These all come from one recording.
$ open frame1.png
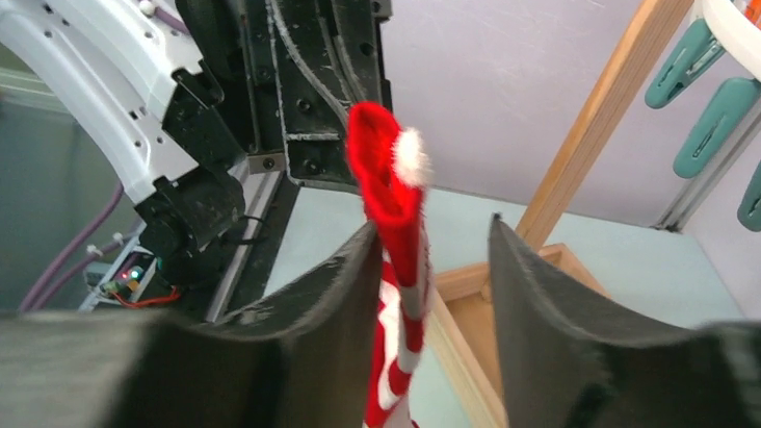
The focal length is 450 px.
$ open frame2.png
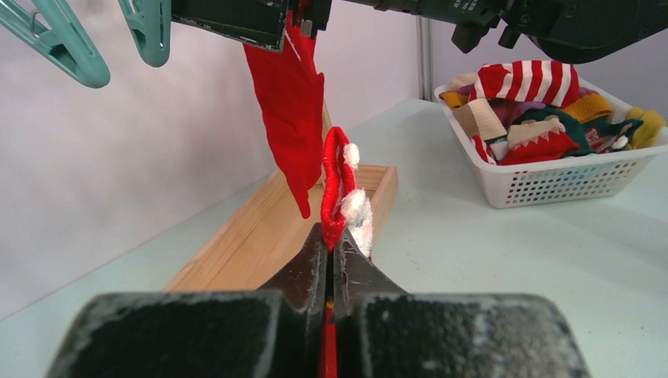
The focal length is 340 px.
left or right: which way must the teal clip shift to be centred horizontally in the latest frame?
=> right
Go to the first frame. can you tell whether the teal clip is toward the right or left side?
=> right
